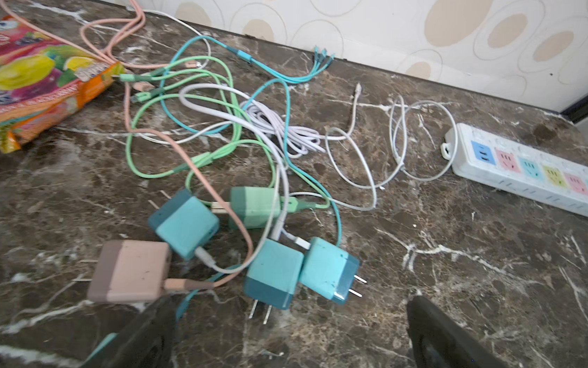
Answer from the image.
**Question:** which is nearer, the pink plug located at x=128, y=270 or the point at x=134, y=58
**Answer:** the pink plug located at x=128, y=270

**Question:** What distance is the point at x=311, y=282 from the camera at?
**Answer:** 20.5 centimeters

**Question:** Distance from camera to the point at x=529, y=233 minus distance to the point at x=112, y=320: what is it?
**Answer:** 16.1 centimeters

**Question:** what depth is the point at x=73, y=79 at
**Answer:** 23.3 centimeters

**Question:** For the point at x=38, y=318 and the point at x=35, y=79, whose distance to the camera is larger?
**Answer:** the point at x=35, y=79

